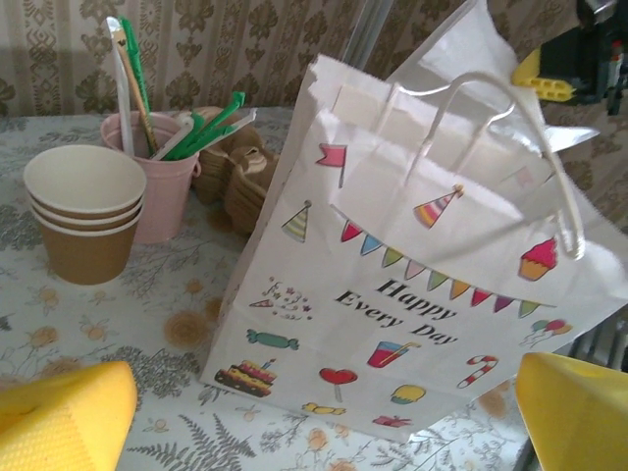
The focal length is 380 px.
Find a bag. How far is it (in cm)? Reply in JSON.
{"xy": [393, 287], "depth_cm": 23.3}
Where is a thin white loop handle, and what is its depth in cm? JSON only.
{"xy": [574, 244], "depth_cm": 20.9}
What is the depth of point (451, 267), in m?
0.22
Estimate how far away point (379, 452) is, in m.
0.36
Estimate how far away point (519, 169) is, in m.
0.31
